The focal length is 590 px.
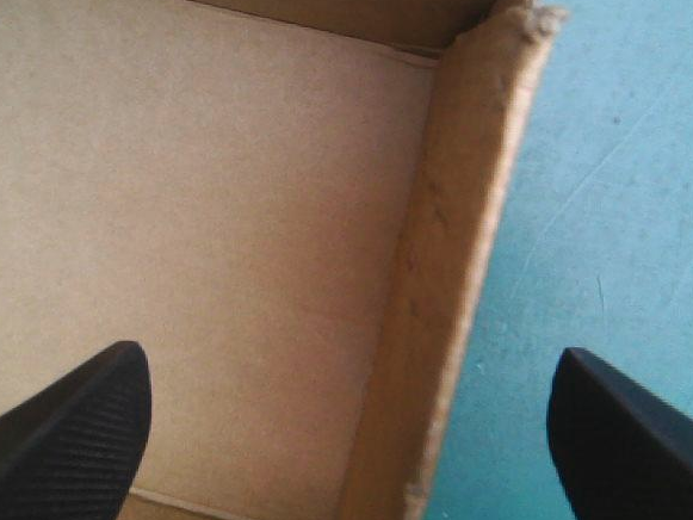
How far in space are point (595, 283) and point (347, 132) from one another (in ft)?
0.317

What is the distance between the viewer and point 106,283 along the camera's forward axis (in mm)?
211

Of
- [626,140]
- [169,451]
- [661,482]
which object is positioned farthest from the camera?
[169,451]

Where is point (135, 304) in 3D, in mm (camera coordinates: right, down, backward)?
(-75, 16, -212)

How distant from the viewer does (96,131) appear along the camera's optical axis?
20.3cm

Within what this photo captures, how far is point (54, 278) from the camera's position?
0.212 meters

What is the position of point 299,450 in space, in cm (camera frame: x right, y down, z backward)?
(-1.7, 6.8, -21.6)

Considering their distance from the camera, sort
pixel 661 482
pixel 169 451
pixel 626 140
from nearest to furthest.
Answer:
pixel 661 482 → pixel 626 140 → pixel 169 451

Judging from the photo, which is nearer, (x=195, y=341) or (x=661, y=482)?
(x=661, y=482)

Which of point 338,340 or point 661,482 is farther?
point 338,340

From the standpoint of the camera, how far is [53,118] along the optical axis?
8.01 inches

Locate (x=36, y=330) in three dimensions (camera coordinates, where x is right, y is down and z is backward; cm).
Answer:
(-11.2, 2.5, -21.6)

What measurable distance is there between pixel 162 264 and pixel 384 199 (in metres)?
0.081

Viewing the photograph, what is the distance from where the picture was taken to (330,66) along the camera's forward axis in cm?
19.3

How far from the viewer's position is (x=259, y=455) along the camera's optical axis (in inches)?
8.55

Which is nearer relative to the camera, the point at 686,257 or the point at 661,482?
the point at 661,482

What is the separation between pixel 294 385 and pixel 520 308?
0.273 feet

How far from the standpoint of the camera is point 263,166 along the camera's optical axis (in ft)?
0.658

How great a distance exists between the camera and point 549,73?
0.618 feet

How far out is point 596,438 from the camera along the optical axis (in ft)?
0.341

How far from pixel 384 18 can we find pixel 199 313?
4.60 inches

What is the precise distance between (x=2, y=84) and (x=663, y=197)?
0.225 meters

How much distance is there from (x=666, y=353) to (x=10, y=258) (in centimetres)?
22.9
